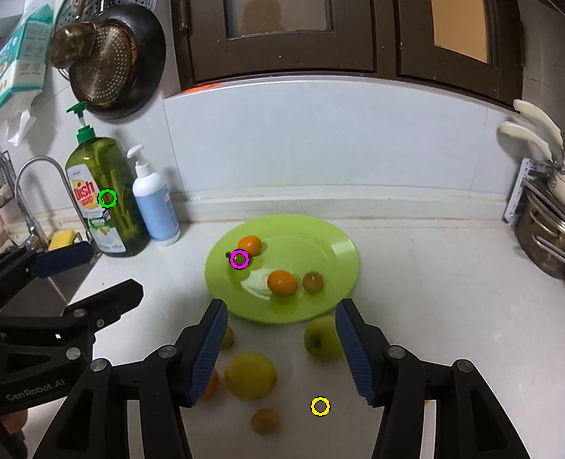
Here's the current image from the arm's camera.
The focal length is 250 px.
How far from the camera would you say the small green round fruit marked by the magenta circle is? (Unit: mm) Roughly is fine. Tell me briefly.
Looks like 345 millimeters.

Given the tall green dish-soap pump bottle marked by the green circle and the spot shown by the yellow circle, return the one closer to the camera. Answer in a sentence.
The spot shown by the yellow circle is nearer the lens.

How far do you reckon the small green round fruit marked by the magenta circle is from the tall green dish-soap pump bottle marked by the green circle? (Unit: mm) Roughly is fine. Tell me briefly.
Close to 240 millimeters.

